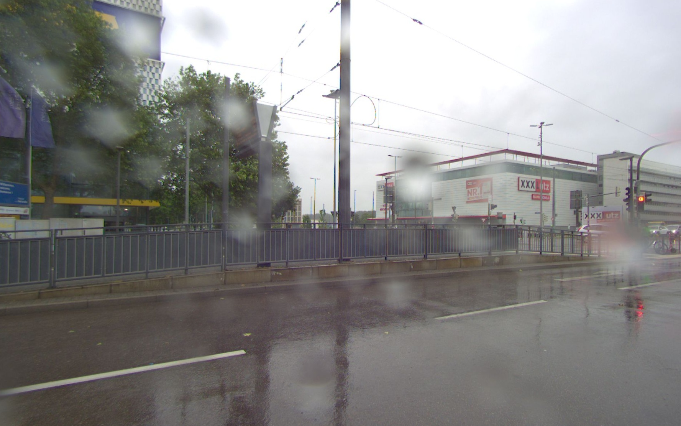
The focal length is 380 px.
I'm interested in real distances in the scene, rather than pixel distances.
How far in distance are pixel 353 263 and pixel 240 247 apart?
2821 mm

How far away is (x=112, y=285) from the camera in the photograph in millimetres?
6606

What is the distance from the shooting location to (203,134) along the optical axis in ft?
119

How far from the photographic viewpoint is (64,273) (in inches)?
249

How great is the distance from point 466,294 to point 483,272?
1.04 meters

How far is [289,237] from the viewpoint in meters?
8.57

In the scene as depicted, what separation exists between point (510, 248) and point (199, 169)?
29.6 metres

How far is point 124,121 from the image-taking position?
97.5ft

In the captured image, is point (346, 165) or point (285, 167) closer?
point (346, 165)

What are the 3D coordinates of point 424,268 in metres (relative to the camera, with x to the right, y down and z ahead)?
(2.28, 1.45, 10.27)

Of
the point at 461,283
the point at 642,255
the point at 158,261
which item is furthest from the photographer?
the point at 642,255

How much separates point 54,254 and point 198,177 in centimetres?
3401

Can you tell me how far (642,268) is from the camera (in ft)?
68.4

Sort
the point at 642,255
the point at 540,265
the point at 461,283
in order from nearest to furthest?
1. the point at 461,283
2. the point at 540,265
3. the point at 642,255

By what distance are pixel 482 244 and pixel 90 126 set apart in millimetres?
29596

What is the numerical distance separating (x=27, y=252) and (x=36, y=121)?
2837cm

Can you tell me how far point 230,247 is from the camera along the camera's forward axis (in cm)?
786

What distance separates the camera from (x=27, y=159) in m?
27.1

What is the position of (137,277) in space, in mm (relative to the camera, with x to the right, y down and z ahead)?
(-3687, 1118, 6769)

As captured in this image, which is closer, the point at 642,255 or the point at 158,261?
the point at 158,261

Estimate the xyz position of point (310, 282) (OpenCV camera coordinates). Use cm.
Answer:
(-65, 146, 819)

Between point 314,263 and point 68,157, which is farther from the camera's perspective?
point 68,157

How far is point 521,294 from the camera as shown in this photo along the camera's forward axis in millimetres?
13233
